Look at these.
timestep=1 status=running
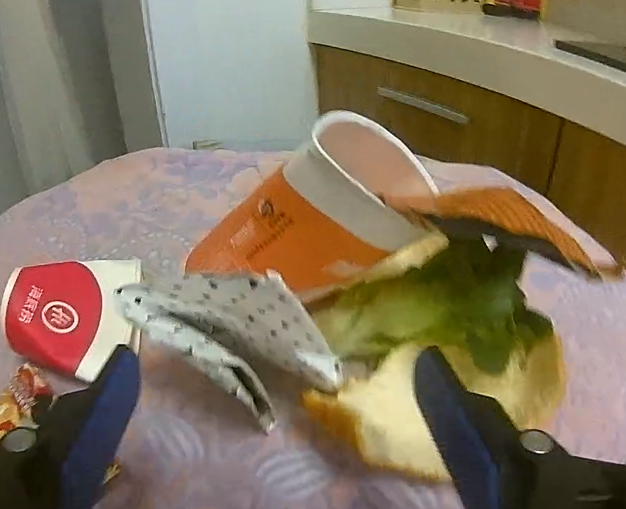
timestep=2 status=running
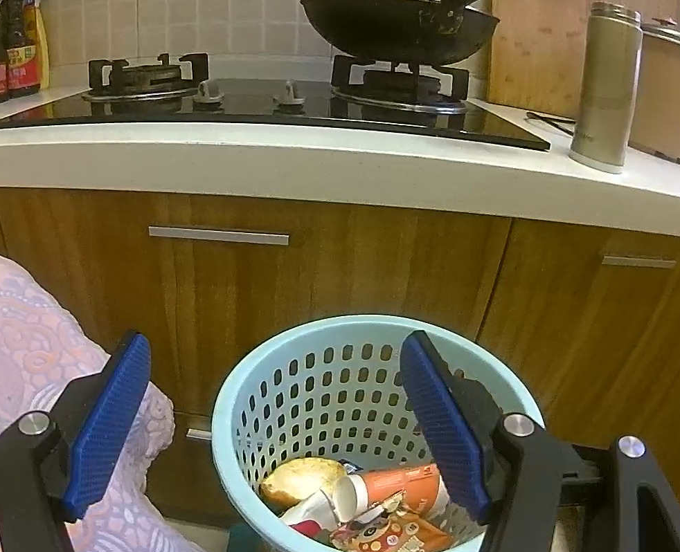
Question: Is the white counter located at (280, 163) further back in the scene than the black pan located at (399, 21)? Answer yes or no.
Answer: no

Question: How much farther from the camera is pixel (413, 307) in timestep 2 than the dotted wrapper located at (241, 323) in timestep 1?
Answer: 31.4 cm

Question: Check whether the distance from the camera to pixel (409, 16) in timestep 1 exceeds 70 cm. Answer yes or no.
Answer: no

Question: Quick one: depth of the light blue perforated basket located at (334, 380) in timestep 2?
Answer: roughly 44.8 cm

